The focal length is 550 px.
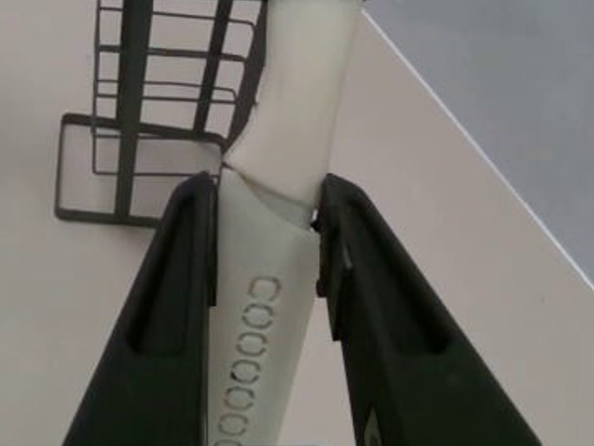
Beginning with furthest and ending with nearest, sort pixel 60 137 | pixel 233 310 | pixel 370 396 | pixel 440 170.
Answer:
pixel 440 170 > pixel 60 137 > pixel 233 310 > pixel 370 396

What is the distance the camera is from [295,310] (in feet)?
0.413

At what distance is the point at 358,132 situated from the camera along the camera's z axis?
531mm

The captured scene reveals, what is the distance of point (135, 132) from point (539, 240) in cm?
36.0

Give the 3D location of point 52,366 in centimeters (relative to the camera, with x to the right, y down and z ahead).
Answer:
(-14.2, 8.4, 30.2)

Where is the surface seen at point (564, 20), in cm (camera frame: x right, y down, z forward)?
(28.2, -21.6, 60.5)

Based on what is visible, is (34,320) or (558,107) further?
(558,107)

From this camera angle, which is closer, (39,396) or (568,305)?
(39,396)

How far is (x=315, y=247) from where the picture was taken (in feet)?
0.396

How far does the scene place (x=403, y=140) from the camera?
21.30 inches

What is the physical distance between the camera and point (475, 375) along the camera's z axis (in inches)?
3.10

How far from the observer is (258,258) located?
0.386 ft

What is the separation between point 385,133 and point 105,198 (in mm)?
282

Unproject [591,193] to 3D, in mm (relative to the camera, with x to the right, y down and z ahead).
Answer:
(293, -30, 582)

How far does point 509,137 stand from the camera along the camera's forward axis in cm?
61.0

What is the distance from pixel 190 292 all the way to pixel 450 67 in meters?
0.663

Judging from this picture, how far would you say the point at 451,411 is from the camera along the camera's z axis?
73 millimetres

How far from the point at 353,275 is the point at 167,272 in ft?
0.107

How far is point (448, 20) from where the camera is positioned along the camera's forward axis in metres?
0.742

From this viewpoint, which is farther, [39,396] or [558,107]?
[558,107]

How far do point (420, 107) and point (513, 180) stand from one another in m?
0.119

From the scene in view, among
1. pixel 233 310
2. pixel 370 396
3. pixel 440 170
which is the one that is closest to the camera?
pixel 370 396

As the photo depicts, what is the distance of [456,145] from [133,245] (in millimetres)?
346
